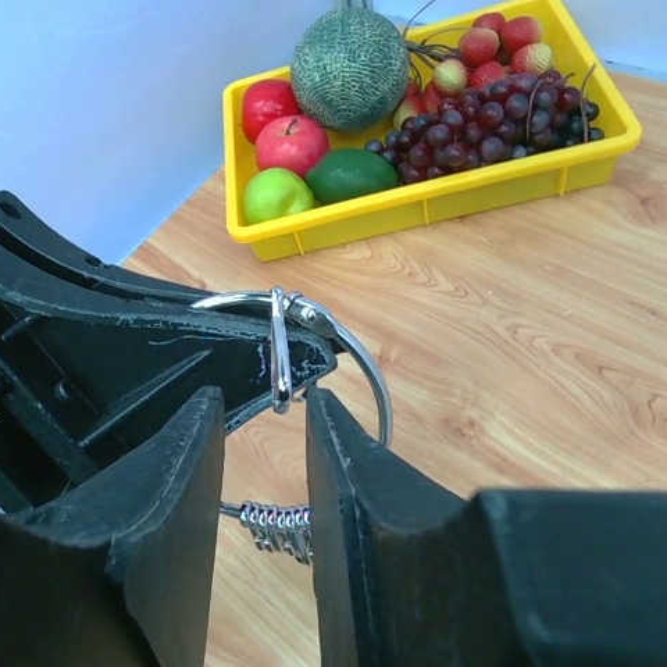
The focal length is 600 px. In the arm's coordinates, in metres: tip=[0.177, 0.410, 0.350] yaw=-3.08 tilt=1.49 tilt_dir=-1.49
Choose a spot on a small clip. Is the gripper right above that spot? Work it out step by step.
Small clip: pixel (280, 355)
Going straight down, the gripper lands at: (395, 619)
Gap right in the image ≈ 0.007 m (as if seen from straight overhead; perspective puts the point's pixel left of the landing spot)
Gap up in the image ≈ 0.020 m
Image right, in the arm's axes = (cos(yaw), sin(yaw)) = (cos(-3.08), sin(-3.08)) = (-0.998, -0.062)
Image up, in the arm's axes = (-sin(yaw), cos(yaw)) = (0.062, -0.998)
Move = gap right * image right + gap up * image up = 0.007 * (-0.998, -0.062) + 0.020 * (0.062, -0.998) = (-0.006, -0.020) m
Goal = tip + move = (0.177, 0.410) + (-0.006, -0.020) = (0.171, 0.390) m
Distance to move = sqrt((-0.006)^2 + (-0.020)^2) = 0.021 m
Lined up (within 0.02 m)? 0.021 >= 0.02, so no
